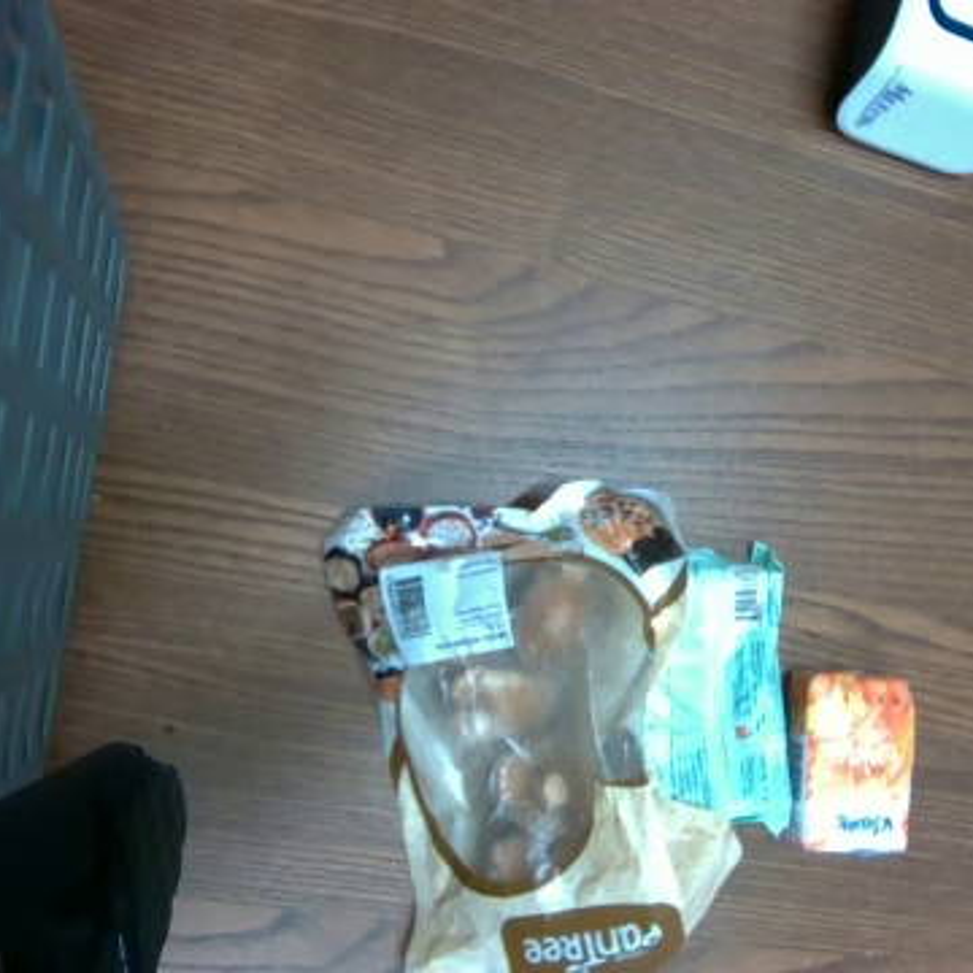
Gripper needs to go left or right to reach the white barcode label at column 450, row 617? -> left
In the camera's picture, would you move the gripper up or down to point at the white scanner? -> up
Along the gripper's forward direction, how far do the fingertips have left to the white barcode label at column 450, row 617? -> 8.4in
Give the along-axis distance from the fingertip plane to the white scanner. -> 14.0in
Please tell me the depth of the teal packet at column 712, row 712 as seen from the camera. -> 14.7in
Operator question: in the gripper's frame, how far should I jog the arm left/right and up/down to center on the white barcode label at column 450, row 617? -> left: 2.1in, down: 4.8in
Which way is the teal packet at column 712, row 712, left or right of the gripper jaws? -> right
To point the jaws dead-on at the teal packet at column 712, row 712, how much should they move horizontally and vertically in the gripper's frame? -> right: 2.1in, down: 7.0in
